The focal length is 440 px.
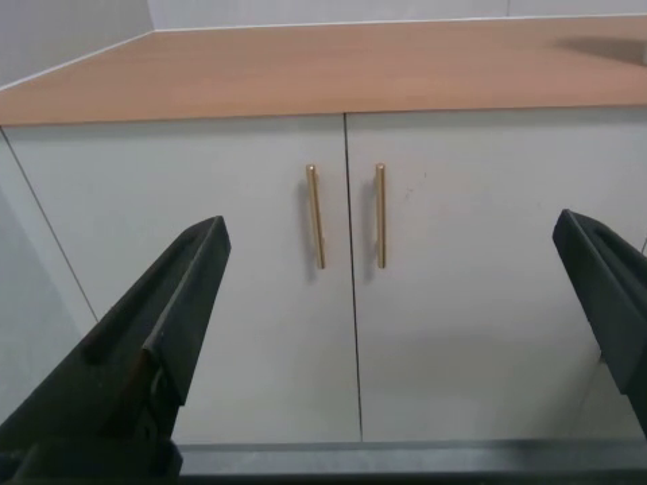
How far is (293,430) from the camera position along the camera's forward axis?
845 millimetres

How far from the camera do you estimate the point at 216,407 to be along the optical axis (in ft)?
2.664

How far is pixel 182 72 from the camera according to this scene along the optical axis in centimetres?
62.8

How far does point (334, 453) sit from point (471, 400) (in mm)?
327

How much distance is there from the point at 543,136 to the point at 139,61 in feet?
1.970

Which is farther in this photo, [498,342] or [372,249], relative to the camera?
[498,342]

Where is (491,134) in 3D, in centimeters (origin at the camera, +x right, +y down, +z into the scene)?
(19.2, -12.4, 48.7)

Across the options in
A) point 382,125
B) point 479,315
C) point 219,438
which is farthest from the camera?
point 219,438

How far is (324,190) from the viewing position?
54.4 cm

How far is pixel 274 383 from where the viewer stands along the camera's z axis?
76.4 centimetres

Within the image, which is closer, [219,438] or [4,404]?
[4,404]

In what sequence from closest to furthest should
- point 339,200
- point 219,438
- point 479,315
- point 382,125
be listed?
point 382,125, point 339,200, point 479,315, point 219,438

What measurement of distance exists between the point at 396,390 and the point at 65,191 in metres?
0.581

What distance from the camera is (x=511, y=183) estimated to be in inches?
20.51

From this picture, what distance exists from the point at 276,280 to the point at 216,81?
0.275 meters

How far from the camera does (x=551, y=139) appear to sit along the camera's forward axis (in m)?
0.485

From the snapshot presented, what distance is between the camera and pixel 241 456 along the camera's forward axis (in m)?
0.939

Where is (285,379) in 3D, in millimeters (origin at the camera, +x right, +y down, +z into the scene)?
(-64, 234, 758)

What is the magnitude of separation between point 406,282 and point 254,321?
24.0cm

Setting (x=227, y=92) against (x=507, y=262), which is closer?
(x=227, y=92)

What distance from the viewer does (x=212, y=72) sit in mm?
620

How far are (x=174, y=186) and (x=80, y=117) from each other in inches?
4.76

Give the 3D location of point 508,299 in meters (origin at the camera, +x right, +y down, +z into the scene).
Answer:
(0.274, 0.084, 0.626)
